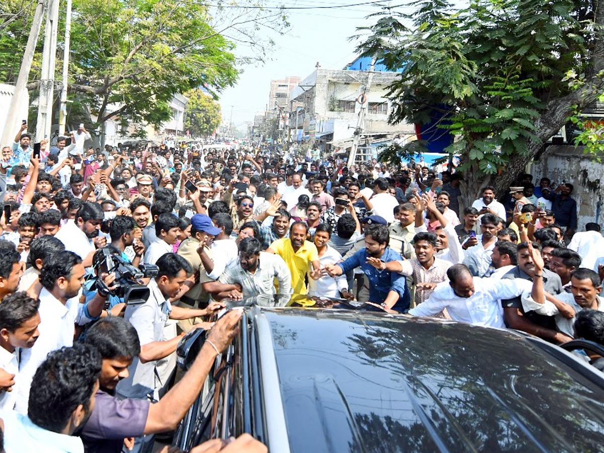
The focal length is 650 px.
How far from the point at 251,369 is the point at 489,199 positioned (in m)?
8.12

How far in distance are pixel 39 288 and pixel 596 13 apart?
10.7 meters

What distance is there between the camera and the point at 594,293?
15.7ft

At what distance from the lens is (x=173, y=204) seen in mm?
8414

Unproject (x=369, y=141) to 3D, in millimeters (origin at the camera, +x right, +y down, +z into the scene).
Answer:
(3911, -4928, 37562)

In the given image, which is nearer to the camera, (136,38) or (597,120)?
(597,120)

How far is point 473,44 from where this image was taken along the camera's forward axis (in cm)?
1150

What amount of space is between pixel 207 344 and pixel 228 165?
16.1m

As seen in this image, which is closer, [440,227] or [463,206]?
[440,227]

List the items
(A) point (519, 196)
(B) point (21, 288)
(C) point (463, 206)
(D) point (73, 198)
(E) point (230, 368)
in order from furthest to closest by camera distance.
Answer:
(C) point (463, 206) → (A) point (519, 196) → (D) point (73, 198) → (B) point (21, 288) → (E) point (230, 368)

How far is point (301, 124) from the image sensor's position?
7669 cm

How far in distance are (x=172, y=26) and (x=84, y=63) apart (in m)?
5.18

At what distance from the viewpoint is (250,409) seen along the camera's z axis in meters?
2.27

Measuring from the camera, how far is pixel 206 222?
20.0 feet

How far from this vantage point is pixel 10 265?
4.22 m

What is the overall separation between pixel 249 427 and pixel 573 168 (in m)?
11.8

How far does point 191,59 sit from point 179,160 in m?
5.77

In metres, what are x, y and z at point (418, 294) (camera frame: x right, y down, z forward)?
(1.07, 0.62, 5.95)

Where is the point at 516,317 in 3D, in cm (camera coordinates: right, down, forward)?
(163, 69, 495)

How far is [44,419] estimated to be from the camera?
245 cm

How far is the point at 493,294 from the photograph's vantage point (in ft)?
16.0

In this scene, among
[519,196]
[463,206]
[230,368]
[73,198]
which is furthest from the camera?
[463,206]
